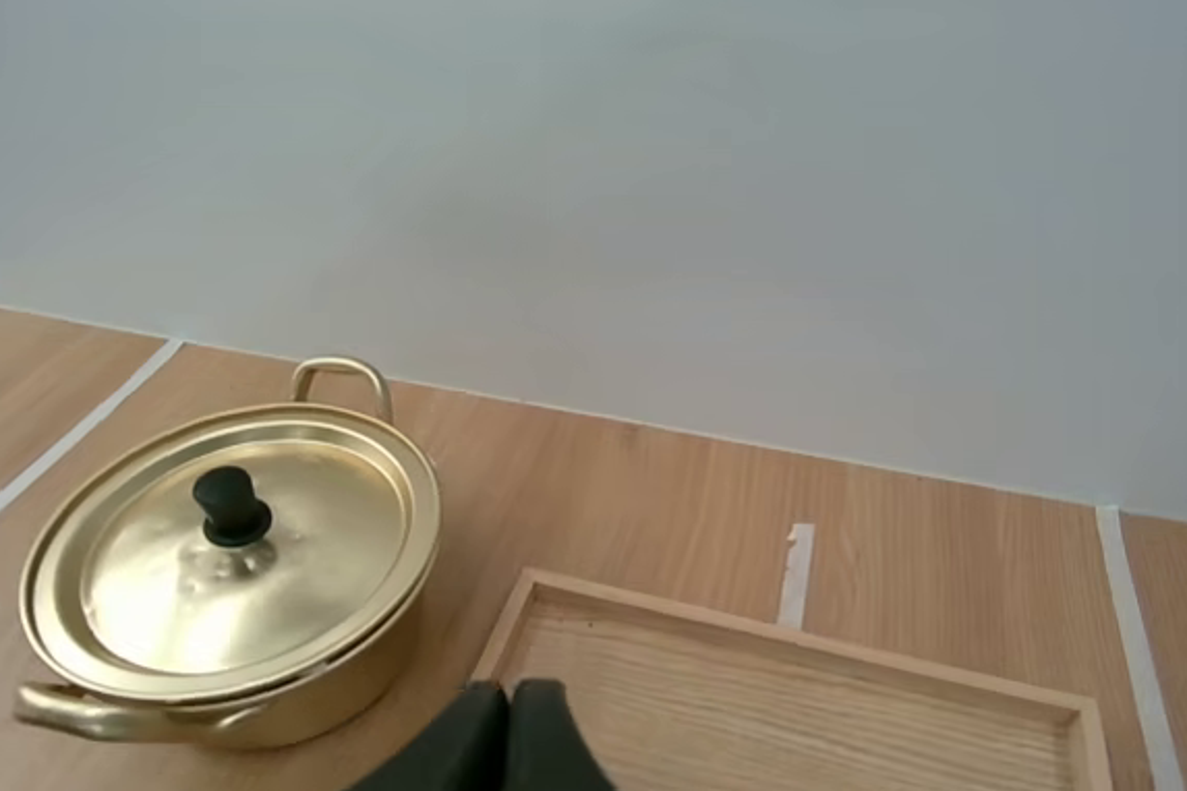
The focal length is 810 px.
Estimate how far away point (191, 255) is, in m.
0.514
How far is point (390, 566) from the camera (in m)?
0.332
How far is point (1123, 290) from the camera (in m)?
0.369
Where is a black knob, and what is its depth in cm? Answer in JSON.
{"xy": [237, 520], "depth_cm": 32.7}
